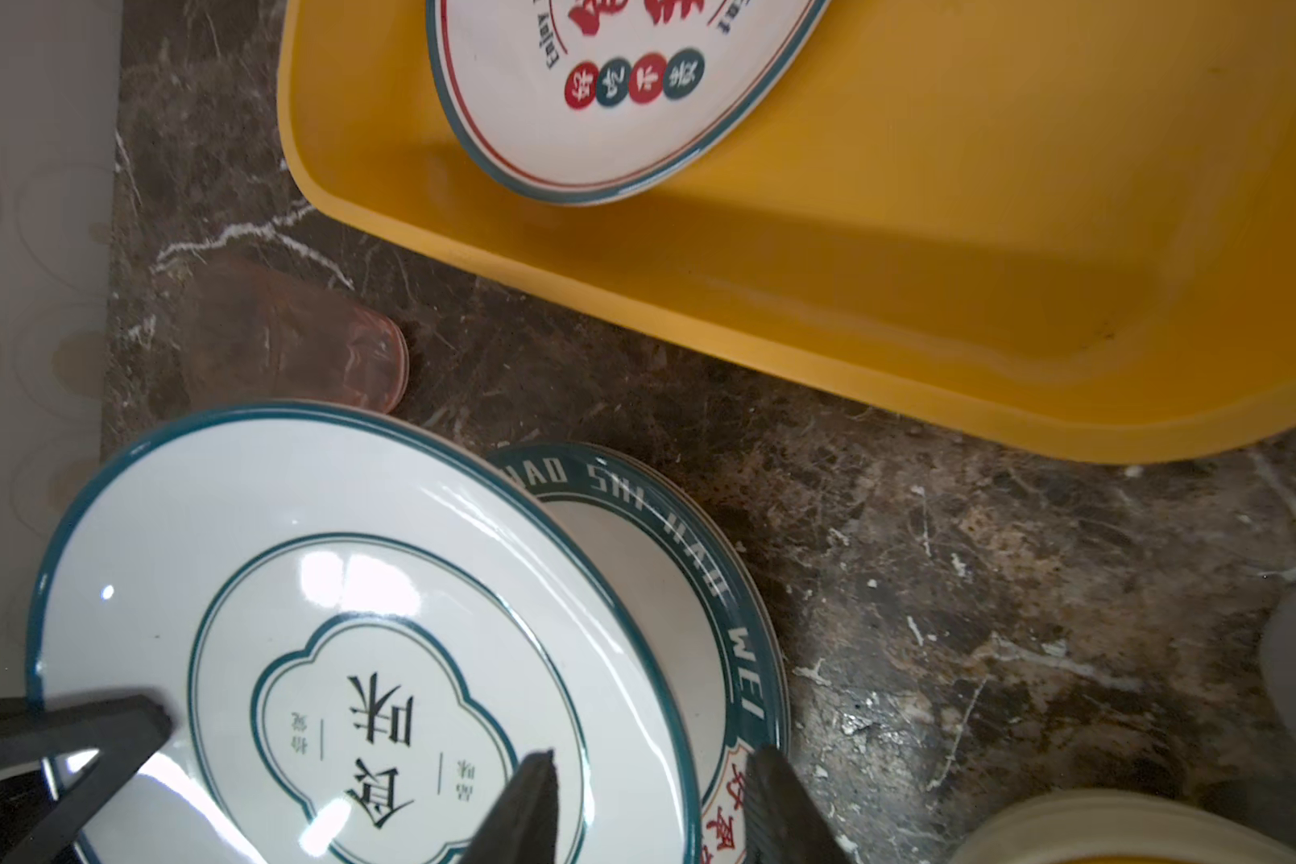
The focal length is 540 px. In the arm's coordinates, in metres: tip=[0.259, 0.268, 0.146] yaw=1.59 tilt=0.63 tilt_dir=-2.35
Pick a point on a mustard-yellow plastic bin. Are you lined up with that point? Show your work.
Mustard-yellow plastic bin: at (1058, 220)
Spot straight below the gripper: (803, 593)
Error right in the image: about 0.080 m
Error up in the image: about 0.121 m
Image right, in the arm's axes = (cos(yaw), sin(yaw)) = (cos(1.59), sin(1.59)) = (-0.019, 1.000)
Image up, in the arm's axes = (-sin(yaw), cos(yaw)) = (-1.000, -0.019)
Move = error right * image right + error up * image up = 0.080 * (-0.019, 1.000) + 0.121 * (-1.000, -0.019) = (-0.123, 0.078) m
Goal = tip + move = (0.259, 0.268) + (-0.123, 0.078) = (0.136, 0.346) m
Length of the move = sqrt((-0.123)^2 + 0.078^2) = 0.146 m
Lined up (within 0.02 m)? 0.146 >= 0.02, so no
